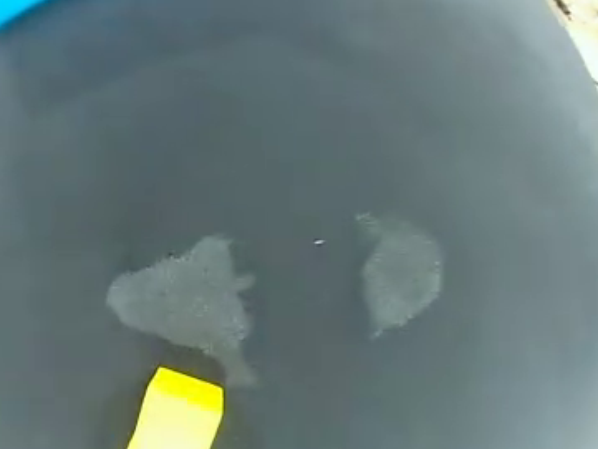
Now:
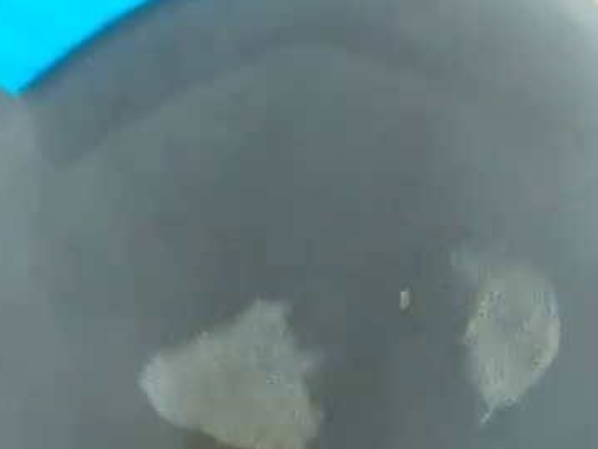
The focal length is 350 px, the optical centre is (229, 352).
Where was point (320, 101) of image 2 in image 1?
[275, 83]
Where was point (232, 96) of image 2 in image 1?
[202, 67]
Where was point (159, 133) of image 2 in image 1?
[134, 90]
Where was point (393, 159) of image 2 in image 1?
[324, 138]
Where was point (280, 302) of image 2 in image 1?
[225, 238]
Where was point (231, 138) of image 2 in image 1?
[196, 103]
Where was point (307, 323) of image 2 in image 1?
[244, 254]
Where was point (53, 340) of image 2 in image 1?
[24, 264]
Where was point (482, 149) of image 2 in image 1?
[399, 138]
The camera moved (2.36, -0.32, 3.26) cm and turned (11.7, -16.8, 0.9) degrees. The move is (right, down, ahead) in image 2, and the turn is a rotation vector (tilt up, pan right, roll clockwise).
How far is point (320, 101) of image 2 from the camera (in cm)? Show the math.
In image 1: (275, 83)
Lens distortion: too large to triangulate
Depth by eye ≈ 10.3 cm
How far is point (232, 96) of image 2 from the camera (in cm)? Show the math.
In image 1: (202, 67)
Lens distortion: too large to triangulate
Depth by eye ≈ 11.1 cm
